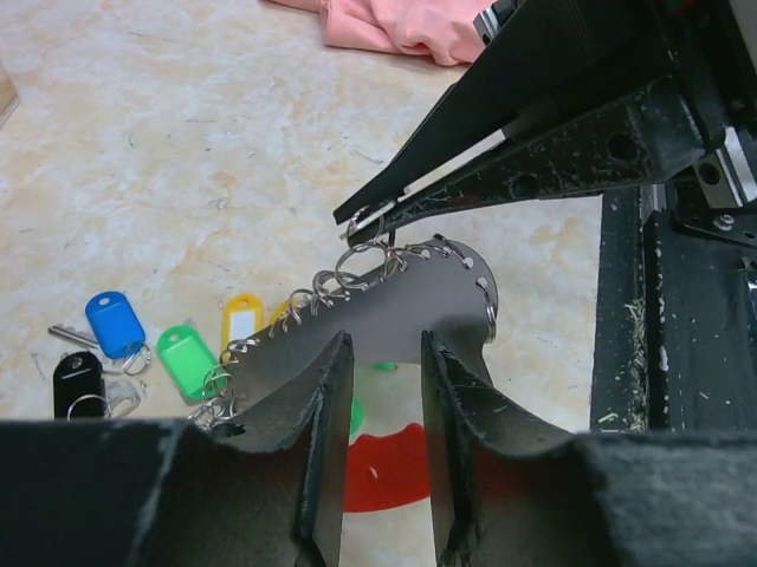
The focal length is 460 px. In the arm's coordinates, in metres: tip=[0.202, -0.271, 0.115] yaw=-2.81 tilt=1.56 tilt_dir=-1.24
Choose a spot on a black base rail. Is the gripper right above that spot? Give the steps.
Black base rail: pixel (698, 343)
Going straight down, the gripper lands at: (376, 455)
Error right in the image: about 0.204 m
Error up in the image: about 0.078 m
Image right, in the arm's axes = (cos(yaw), sin(yaw)) = (cos(-2.81), sin(-2.81)) = (-0.946, -0.326)
Image up, in the arm's axes = (-sin(yaw), cos(yaw)) = (0.326, -0.946)
Move = error right * image right + error up * image up = 0.204 * (-0.946, -0.326) + 0.078 * (0.326, -0.946) = (-0.168, -0.140) m
Goal = tip + move = (0.202, -0.271) + (-0.168, -0.140) = (0.034, -0.411) m
Distance to move = sqrt((-0.168)^2 + (-0.140)^2) = 0.219 m
Lined up (within 0.02 m)? 0.219 >= 0.02, so no
